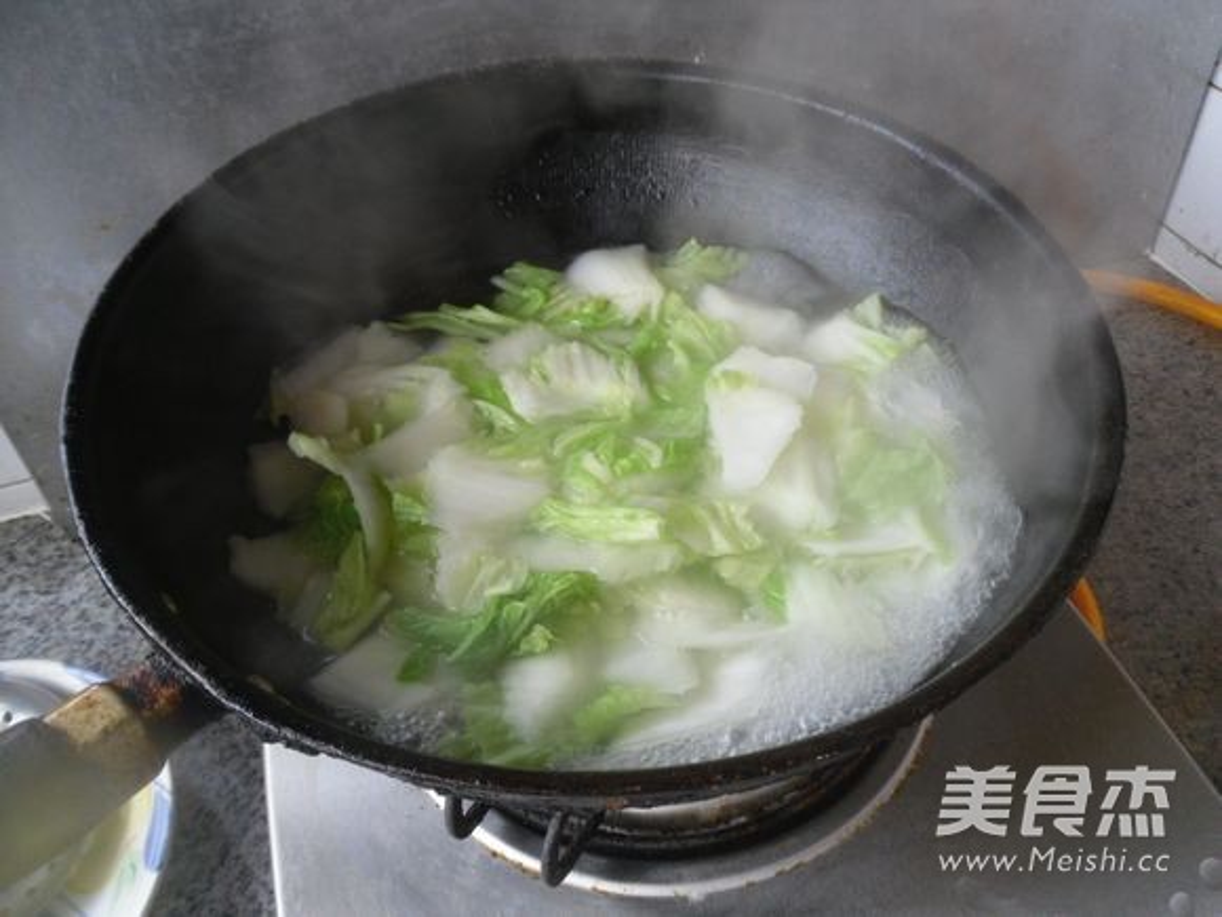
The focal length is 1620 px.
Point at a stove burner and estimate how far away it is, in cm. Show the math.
Location: (708, 829)
Edge pixels: (494, 854), (894, 791)
Size in pixels = √((894 - 494)² + (854 - 791)²) = 405 px
True size ≈ 13.7 cm
Distance = focal length · true size / size in pixels = 1620 · 13.7 / 405 = 54.8 cm
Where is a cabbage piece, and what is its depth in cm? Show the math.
Location: (498, 622)
Edge pixels: (395, 633), (597, 595)
Size in pixels = √((597 - 395)² + (633 - 595)²) = 206 px
True size ≈ 7.0 cm
Distance = focal length · true size / size in pixels = 1620 · 7.0 / 206 = 55.0 cm
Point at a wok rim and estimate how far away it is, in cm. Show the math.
Location: (601, 783)
Edge pixels: (95, 563), (1124, 437)
Size in pixels = √((1124 - 95)² + (563 - 437)²) = 1037 px
True size ≈ 28.9 cm
Distance = focal length · true size / size in pixels = 1620 · 28.9 / 1037 = 45.1 cm
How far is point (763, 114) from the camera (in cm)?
62.8
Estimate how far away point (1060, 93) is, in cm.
72.8
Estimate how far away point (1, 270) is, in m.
0.652
